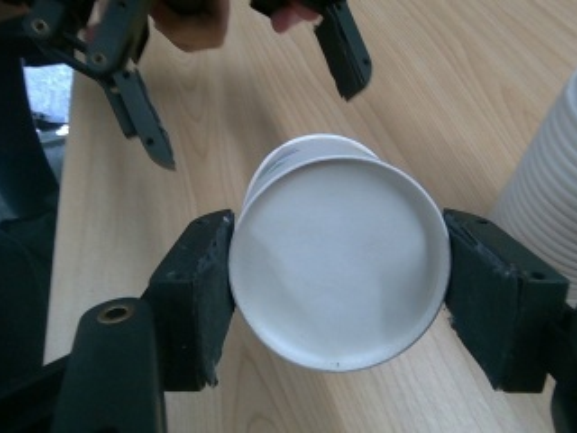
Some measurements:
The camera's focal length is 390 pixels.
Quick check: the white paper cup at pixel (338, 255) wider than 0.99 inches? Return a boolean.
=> True
